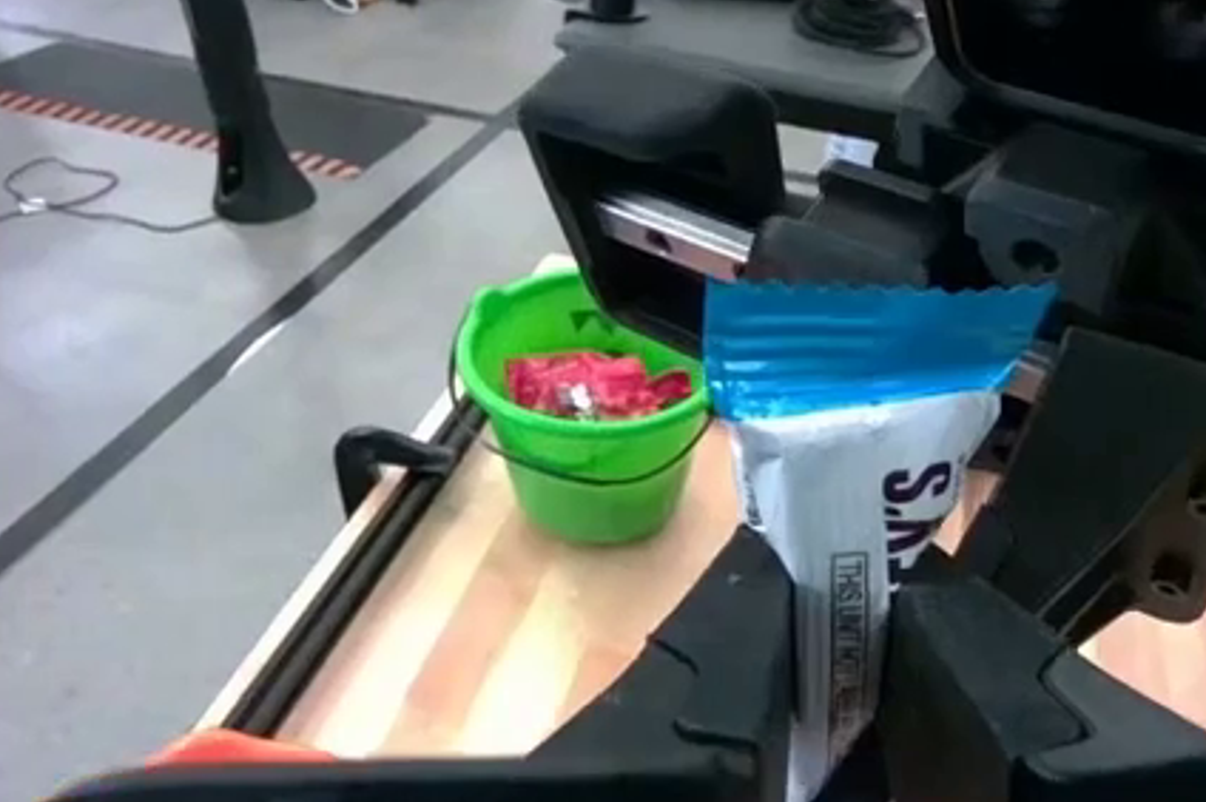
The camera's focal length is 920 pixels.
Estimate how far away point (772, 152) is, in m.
0.16
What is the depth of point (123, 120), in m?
2.87
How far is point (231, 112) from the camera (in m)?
2.36
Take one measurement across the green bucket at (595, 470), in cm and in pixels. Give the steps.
Real span: about 18.8 cm
Opposite edges: (533, 276), (654, 530)
Span in the image = sqrt((654 - 533)^2 + (530 - 276)^2) = 281 px
